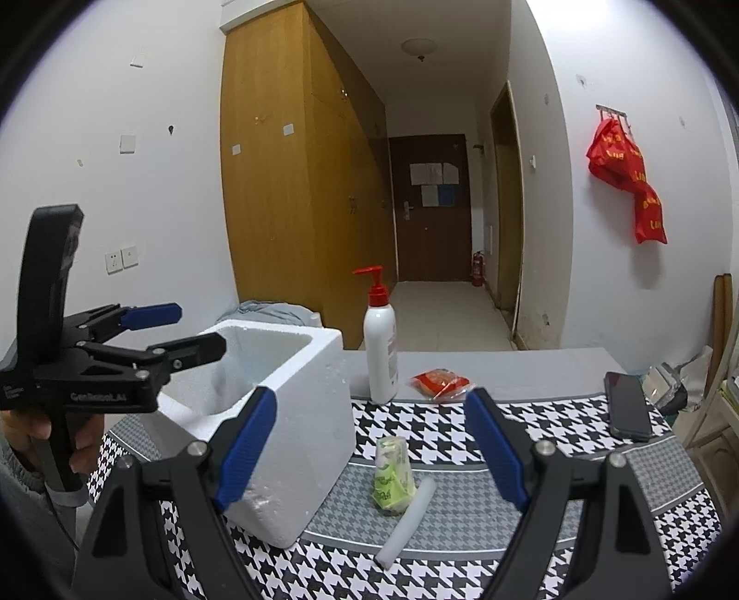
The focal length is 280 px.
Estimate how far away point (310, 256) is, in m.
1.47
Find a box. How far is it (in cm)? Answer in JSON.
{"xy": [300, 416], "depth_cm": 21.6}
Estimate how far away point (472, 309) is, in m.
2.81
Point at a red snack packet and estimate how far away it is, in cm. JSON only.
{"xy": [439, 383], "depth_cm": 41.2}
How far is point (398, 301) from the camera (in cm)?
325.1
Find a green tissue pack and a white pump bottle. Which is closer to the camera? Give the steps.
Green tissue pack: at (393, 476), depth ≈ 23.7 cm
White pump bottle: at (381, 351), depth ≈ 38.3 cm
Depths: 23.7 < 38.3
Answer: green tissue pack
